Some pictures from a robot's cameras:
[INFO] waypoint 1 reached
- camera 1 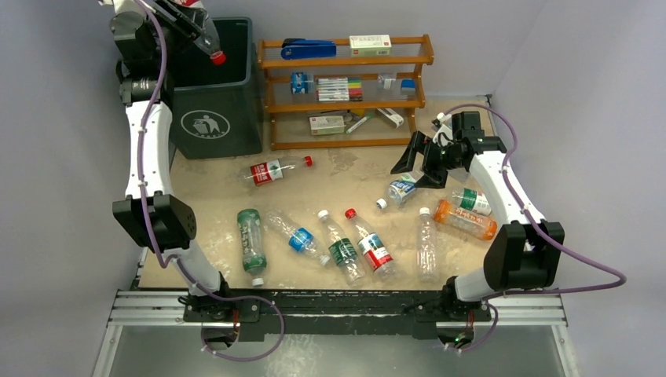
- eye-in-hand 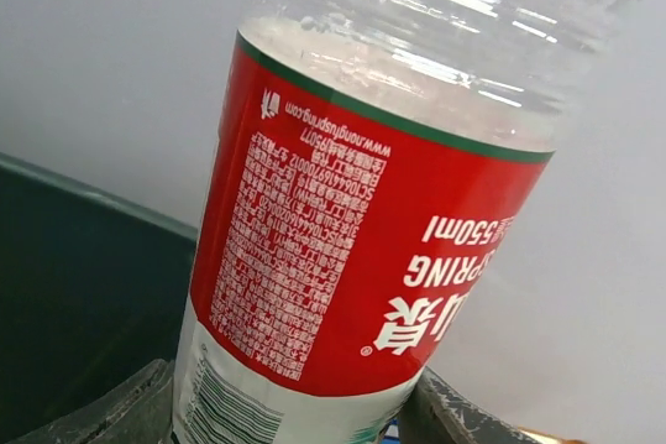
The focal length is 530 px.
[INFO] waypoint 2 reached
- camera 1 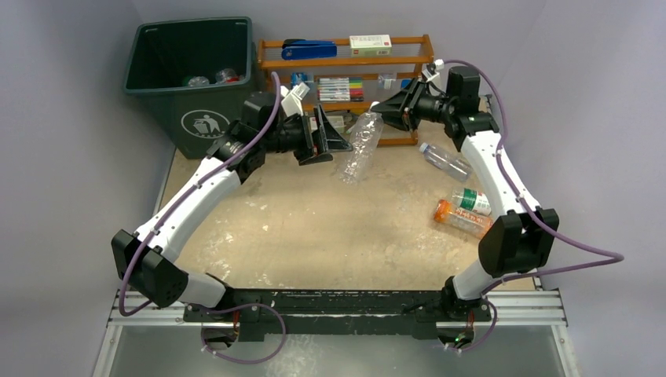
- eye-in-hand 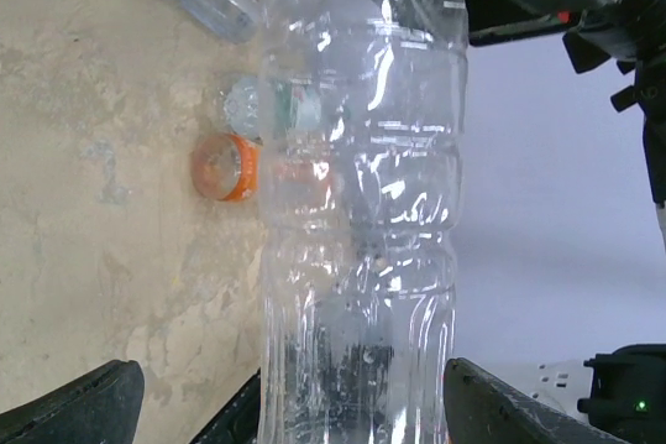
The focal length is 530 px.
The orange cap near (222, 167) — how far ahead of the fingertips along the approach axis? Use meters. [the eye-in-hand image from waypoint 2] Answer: 0.340
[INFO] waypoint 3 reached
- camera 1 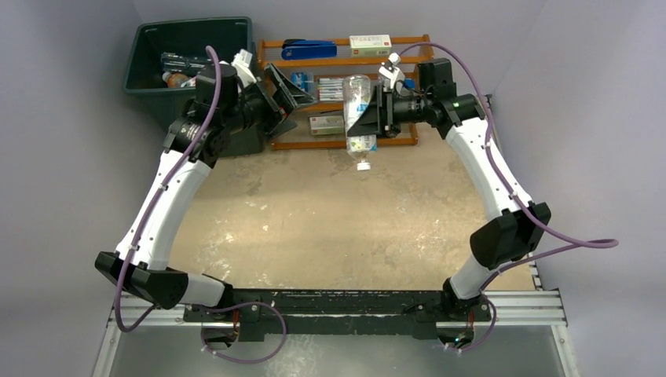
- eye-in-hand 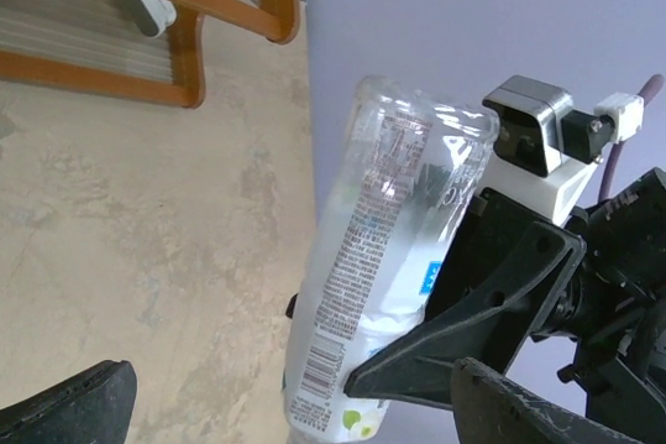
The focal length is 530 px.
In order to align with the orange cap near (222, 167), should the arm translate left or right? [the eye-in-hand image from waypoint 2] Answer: left
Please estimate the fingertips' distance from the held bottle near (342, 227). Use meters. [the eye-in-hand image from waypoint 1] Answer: 0.073
